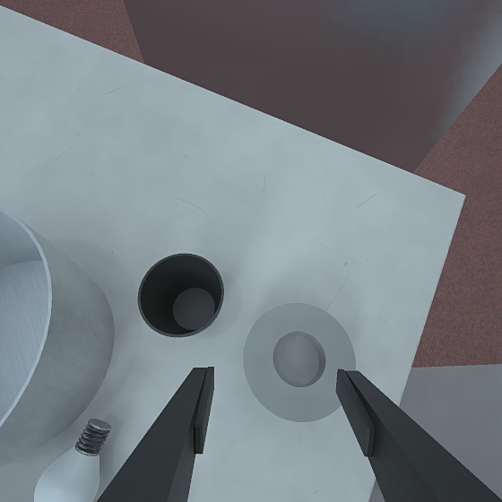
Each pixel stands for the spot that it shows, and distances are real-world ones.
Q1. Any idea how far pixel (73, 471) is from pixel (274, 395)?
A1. roughly 11 cm

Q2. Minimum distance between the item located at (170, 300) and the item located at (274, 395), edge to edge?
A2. roughly 2 cm

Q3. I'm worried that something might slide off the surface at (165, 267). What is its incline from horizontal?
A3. roughly 81 degrees

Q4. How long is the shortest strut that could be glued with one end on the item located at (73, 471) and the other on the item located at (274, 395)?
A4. roughly 8 cm

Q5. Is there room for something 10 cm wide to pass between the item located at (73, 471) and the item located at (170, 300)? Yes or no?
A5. no

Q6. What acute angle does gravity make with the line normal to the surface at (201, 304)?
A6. roughly 0 degrees

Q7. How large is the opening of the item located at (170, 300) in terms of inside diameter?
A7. roughly 5 cm

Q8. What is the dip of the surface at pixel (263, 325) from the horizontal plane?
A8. roughly 0 degrees

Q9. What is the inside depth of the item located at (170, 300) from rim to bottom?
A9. roughly 4 cm

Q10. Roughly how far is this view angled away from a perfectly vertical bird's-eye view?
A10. roughly 22 degrees

